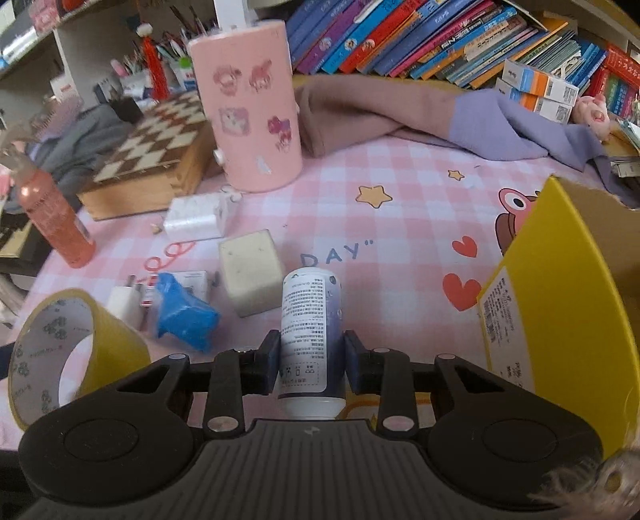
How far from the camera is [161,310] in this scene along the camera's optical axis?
0.611ft

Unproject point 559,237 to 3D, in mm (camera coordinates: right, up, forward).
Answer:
(119, 14, 105)

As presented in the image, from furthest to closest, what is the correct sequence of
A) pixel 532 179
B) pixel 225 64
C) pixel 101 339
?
pixel 532 179 → pixel 225 64 → pixel 101 339

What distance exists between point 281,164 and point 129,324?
7.82 inches

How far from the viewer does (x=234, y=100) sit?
216 mm

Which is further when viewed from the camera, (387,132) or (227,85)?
(387,132)

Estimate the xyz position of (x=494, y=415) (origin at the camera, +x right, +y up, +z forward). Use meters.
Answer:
(0.043, -0.035, 0.053)

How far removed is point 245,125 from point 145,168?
122 mm

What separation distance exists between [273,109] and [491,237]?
229 mm

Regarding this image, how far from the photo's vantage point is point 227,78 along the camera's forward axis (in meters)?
0.200

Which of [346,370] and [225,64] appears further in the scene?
[225,64]

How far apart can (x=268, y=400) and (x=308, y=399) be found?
0.067 meters

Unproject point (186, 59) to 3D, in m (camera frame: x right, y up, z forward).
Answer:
(-0.227, 0.382, 0.418)

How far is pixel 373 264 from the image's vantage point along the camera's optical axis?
0.233 metres

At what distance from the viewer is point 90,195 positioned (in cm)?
26.7

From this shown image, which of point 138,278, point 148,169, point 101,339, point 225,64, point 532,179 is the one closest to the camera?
point 101,339

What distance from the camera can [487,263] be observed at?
22.5 centimetres

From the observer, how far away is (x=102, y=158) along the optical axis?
1.078ft

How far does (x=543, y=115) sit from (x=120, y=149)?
2.121ft

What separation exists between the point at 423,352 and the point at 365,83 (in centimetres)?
33.6

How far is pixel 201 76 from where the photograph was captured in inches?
7.94

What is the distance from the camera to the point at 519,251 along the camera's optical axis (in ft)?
0.474
